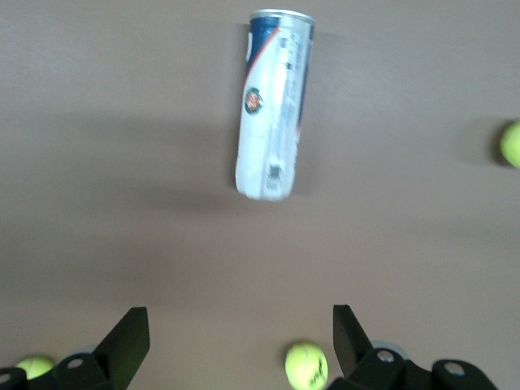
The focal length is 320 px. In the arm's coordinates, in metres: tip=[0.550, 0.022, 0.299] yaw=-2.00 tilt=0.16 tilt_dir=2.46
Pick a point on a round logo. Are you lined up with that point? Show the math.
Round logo: at (253, 103)
Spot straight below the gripper: (258, 195)
Offset right in the image ~ -0.005 m
Offset up in the image ~ 0.108 m
Image right, in the arm's axes = (cos(yaw), sin(yaw)) = (cos(-2.00), sin(-2.00)) = (-0.416, -0.909)
Image up, in the arm's axes = (-sin(yaw), cos(yaw)) = (0.909, -0.416)
Move = offset right * image right + offset up * image up = -0.005 * (-0.416, -0.909) + 0.108 * (0.909, -0.416) = (0.100, -0.040) m
Target = tip + move = (0.550, 0.022) + (0.100, -0.040) = (0.650, -0.018) m
Distance to move = sqrt(0.100**2 + (-0.040)**2) = 0.108 m
Lined up (within 0.02 m)? 0.108 >= 0.02, so no
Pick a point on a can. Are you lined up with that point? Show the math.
Can: at (280, 32)
Spot straight below the gripper: (258, 195)
Offset right in the image ~ 0.025 m
Offset up in the image ~ 0.180 m
Image right, in the arm's axes = (cos(yaw), sin(yaw)) = (cos(-2.00), sin(-2.00)) = (-0.416, -0.909)
Image up, in the arm's axes = (-sin(yaw), cos(yaw)) = (0.909, -0.416)
Move = offset right * image right + offset up * image up = 0.025 * (-0.416, -0.909) + 0.180 * (0.909, -0.416) = (0.153, -0.098) m
Target = tip + move = (0.550, 0.022) + (0.153, -0.098) = (0.703, -0.076) m
Distance to move = sqrt(0.153**2 + (-0.098)**2) = 0.182 m
Lined up (within 0.02 m)? 0.182 >= 0.02, so no
